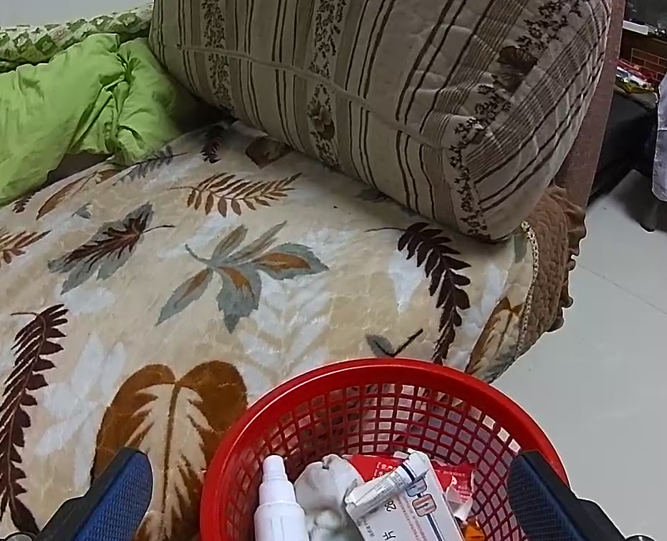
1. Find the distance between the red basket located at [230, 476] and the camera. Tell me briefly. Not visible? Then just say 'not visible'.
Roughly 8.8 in from the viewpoint.
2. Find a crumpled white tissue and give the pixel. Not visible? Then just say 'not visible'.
[328, 491]
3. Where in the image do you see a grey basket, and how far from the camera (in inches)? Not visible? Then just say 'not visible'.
not visible
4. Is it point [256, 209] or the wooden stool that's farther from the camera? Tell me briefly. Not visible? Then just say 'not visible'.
not visible
